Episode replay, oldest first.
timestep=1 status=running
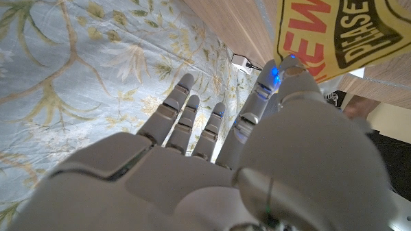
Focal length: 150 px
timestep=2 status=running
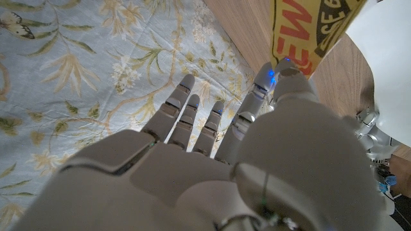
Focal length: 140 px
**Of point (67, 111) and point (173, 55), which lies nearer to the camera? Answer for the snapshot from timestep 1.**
It looks like point (67, 111) is nearer.

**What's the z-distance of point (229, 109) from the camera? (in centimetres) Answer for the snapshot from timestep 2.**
63.0 centimeters.

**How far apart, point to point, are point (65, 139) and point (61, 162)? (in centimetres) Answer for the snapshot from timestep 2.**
That's roughly 7.6 centimeters.

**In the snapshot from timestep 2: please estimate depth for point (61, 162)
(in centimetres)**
Estimated at 42.2 centimeters.

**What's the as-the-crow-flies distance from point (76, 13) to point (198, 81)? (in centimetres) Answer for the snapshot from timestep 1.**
Somewhere around 37.2 centimeters.

